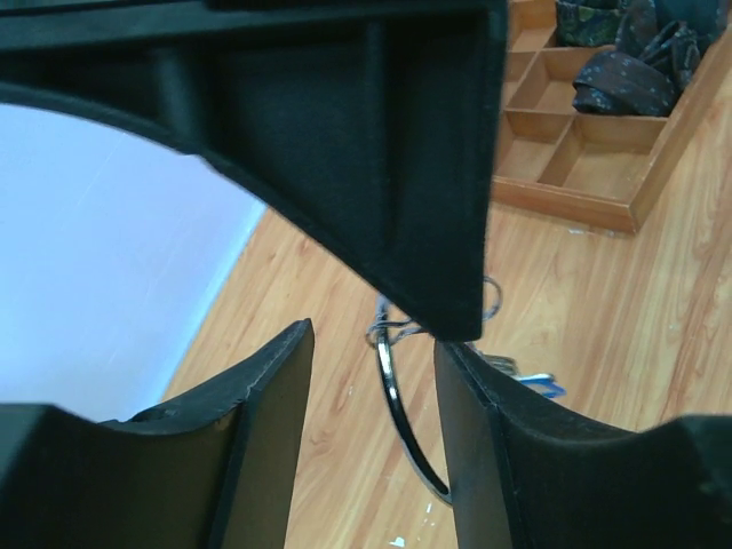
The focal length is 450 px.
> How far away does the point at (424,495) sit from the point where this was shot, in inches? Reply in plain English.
From the viewpoint of this photo, the point at (424,495) is 15.8in away.
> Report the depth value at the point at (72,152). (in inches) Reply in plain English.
Along the camera's viewing axis, the point at (72,152) is 23.3in out.
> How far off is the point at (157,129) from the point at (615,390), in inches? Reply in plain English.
From the point at (615,390) to the point at (157,129) it is 14.8in.
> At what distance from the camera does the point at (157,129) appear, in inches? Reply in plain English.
Relative to the camera, the point at (157,129) sits at a depth of 3.3in.
